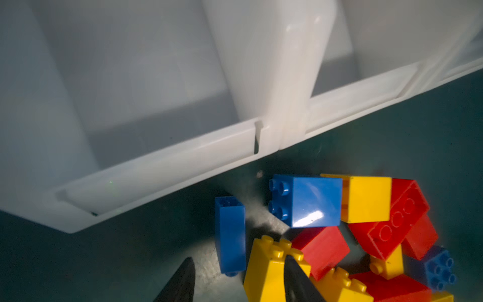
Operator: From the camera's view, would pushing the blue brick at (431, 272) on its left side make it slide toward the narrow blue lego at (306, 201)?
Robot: No
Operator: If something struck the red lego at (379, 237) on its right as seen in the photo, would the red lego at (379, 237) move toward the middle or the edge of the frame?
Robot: The middle
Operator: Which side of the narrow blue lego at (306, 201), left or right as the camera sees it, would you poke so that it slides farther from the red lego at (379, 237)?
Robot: Right
